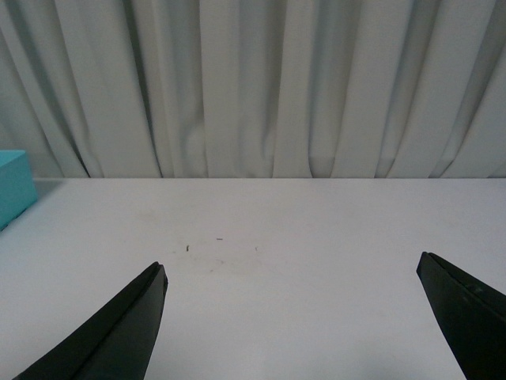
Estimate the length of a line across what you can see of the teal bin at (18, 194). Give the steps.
Physical size ≈ 11.8 cm
Edge pixels: (18, 150), (18, 215)
Size in pixels = 215 - 150 = 65 px
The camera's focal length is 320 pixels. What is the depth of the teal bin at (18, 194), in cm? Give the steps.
Distance = focal length × physical size / size in pixels = 320 × 11.8 / 65 = 58.1 cm
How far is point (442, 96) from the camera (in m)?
0.544
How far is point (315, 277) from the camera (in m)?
0.438
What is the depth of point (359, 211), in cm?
58.8
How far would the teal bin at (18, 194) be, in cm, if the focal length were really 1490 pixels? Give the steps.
Distance = focal length × physical size / size in pixels = 1490 × 11.8 / 65 = 270.5 cm
